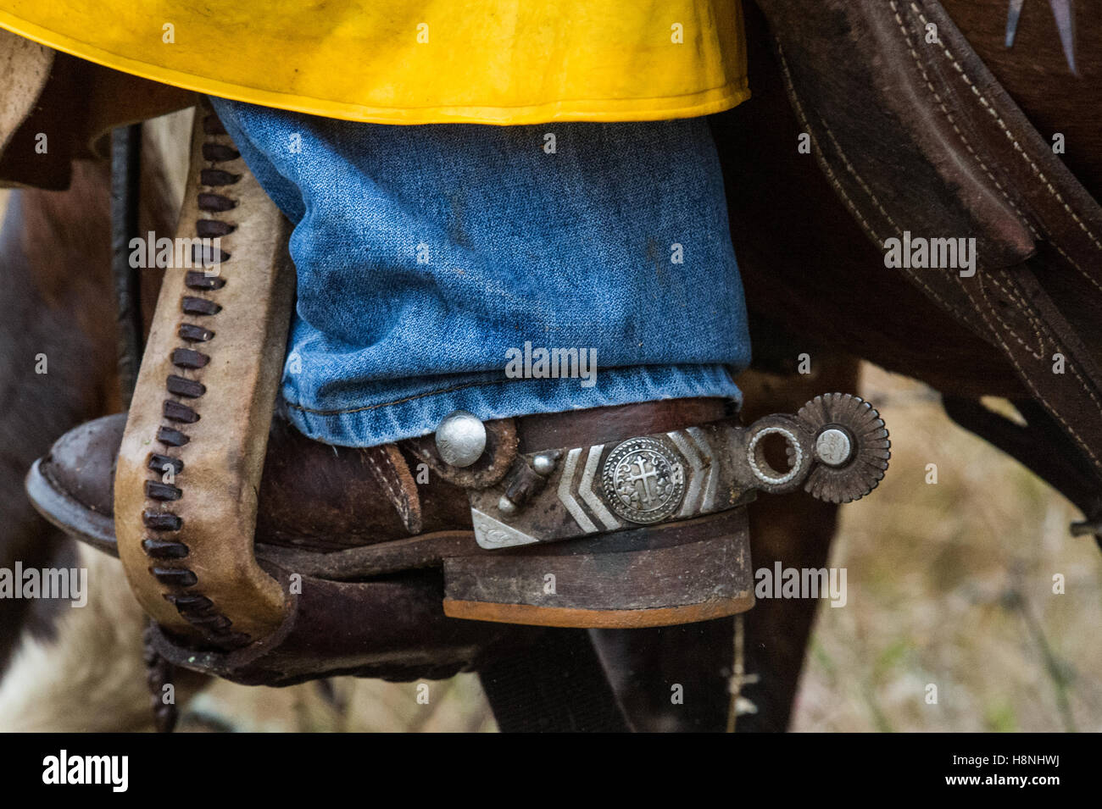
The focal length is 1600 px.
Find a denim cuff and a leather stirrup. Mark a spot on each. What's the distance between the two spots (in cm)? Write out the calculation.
Denim cuff: pixel (491, 401), depth ≈ 62.2 cm
Leather stirrup: pixel (208, 408), depth ≈ 65.3 cm
Offset in the image plane ≈ 11.7 cm
Depth offset = 65.3 − 62.2 = 3.1 cm
Straight-line distance = √(offset in the image plane² + depth offset²) = √(11.7² + 3.1²) = 12.1 cm
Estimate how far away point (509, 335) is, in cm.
61.5
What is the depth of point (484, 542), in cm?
63.4
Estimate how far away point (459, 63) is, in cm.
59.2
